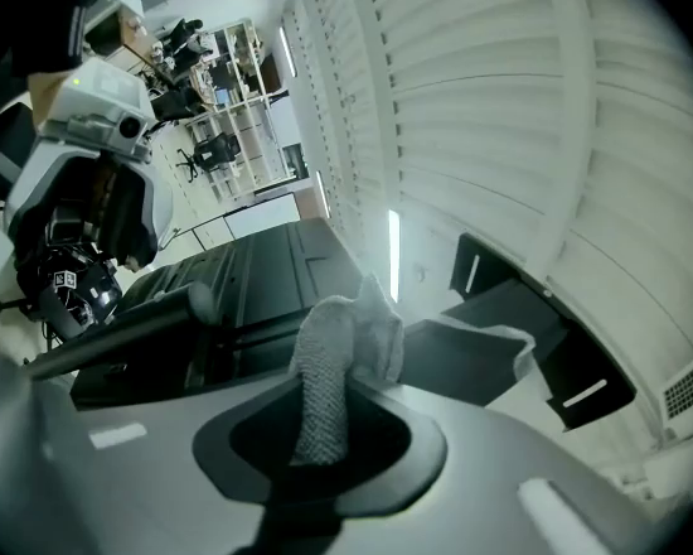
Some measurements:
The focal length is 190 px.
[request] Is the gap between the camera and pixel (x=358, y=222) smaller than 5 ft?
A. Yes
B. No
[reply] B
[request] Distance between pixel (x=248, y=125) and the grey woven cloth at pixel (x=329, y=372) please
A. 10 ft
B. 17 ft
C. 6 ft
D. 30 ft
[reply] B
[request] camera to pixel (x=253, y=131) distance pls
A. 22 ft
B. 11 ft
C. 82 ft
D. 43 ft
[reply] B
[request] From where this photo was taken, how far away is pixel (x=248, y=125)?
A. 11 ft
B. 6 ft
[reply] A
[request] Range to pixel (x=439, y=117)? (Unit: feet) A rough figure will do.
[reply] 4 ft
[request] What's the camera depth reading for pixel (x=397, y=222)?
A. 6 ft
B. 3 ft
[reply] A
